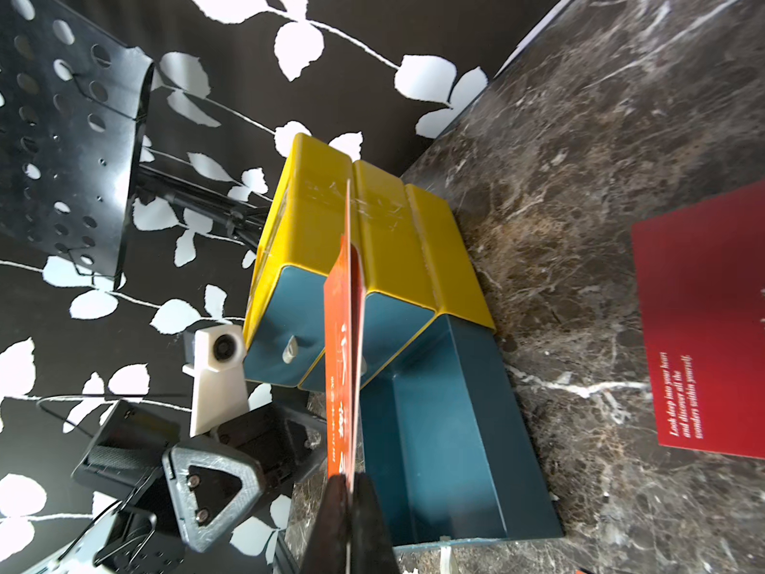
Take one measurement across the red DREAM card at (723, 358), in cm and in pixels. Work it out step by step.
Actual span ≈ 14.0 cm
Edges: (723, 194), (723, 452)
Span in pixels = 452 - 194 = 258 px
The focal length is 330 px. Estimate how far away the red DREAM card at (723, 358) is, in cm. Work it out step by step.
Depth = focal length * actual span / span in pixels = 330 * 14.0 / 258 = 17.9 cm
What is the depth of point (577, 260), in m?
0.272
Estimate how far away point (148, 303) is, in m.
0.761
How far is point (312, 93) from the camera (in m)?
0.538
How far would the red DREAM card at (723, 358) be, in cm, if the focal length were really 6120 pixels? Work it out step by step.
Depth = focal length * actual span / span in pixels = 6120 * 14.0 / 258 = 332.1 cm
